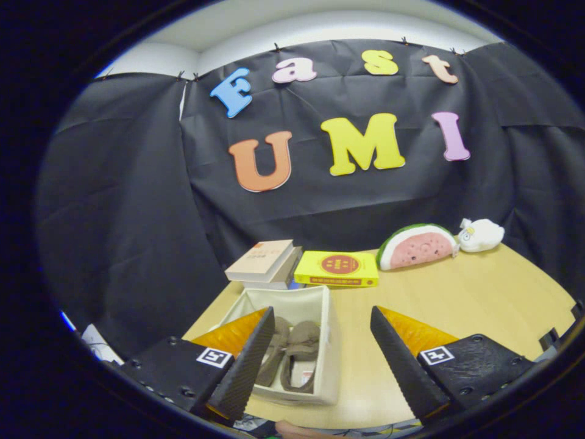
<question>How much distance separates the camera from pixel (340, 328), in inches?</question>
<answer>15.3</answer>
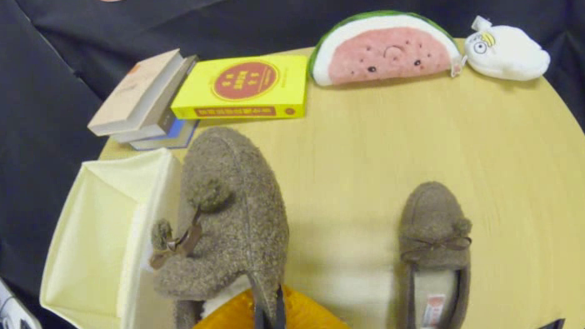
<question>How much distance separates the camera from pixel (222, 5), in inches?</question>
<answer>24.5</answer>
